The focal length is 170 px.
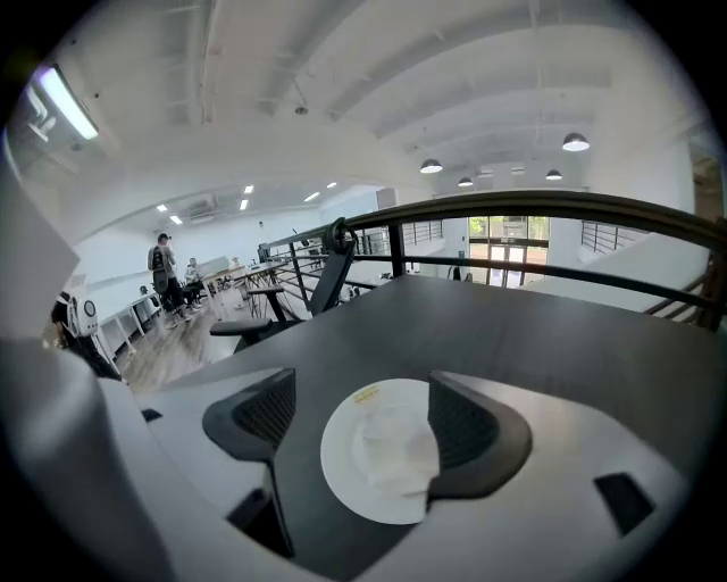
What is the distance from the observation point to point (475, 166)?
4.819 m

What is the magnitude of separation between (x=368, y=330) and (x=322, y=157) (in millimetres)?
4333

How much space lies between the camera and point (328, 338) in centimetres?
34.5

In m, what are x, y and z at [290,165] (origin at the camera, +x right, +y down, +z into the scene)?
(-1.447, -2.522, 2.881)

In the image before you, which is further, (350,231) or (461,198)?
(350,231)

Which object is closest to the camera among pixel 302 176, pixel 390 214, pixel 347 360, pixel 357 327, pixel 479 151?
pixel 347 360

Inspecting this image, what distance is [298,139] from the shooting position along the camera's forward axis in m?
2.802

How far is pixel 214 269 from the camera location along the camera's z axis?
2.499 m

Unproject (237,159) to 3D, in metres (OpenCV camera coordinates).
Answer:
(-2.218, -2.334, 2.228)

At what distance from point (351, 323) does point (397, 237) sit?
54.2 centimetres

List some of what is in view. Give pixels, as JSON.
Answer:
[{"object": "plate", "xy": [347, 479]}]

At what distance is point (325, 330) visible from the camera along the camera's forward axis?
37.2 centimetres

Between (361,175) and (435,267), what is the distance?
5841mm

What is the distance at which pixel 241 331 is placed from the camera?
532mm

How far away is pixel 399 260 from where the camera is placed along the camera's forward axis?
0.819 m

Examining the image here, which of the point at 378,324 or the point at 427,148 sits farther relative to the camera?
the point at 427,148

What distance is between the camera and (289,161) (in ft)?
9.338

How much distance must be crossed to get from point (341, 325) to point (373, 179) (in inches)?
198.98
